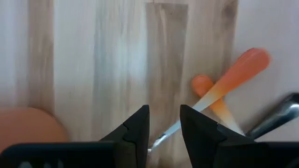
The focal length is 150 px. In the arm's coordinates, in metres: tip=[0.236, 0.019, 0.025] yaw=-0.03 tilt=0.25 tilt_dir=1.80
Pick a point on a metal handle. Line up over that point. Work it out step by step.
Metal handle: pixel (280, 116)
Spot straight below the gripper: (164, 101)
Gap right in the image ~ 0.104 m
Gap up in the image ~ -0.011 m
Image right, in the arm's axes = (cos(yaw), sin(yaw)) = (cos(-0.03), sin(-0.03)) = (1.000, -0.030)
Image up, in the arm's axes = (-sin(yaw), cos(yaw)) = (0.030, 1.000)
Move = gap right * image right + gap up * image up = 0.104 * (1.000, -0.030) + (-0.011) * (0.030, 1.000) = (0.104, -0.014) m
Target = tip + move = (0.236, 0.019) + (0.104, -0.014) = (0.340, 0.005) m
Distance to move = sqrt(0.104**2 + (-0.014)**2) = 0.105 m
Lined up already (within 0.02 m)? 0.105 >= 0.02, so no
